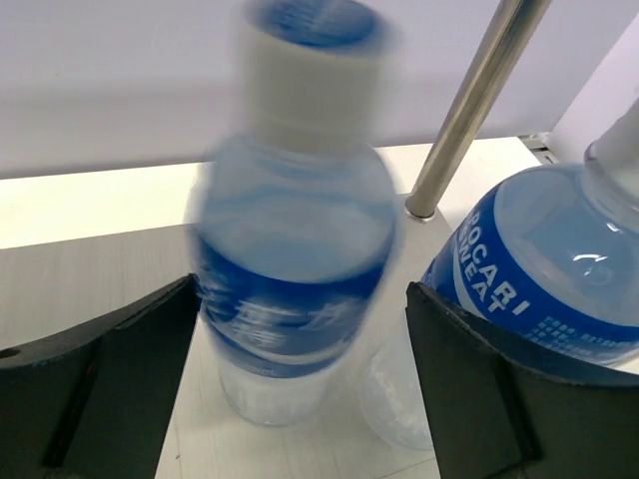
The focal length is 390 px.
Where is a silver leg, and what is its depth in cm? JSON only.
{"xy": [515, 20], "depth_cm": 20.7}
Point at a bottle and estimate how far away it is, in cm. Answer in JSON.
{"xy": [287, 323], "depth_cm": 11.8}
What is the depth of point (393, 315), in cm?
27.2
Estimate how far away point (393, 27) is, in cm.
37.6
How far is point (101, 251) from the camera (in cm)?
26.9
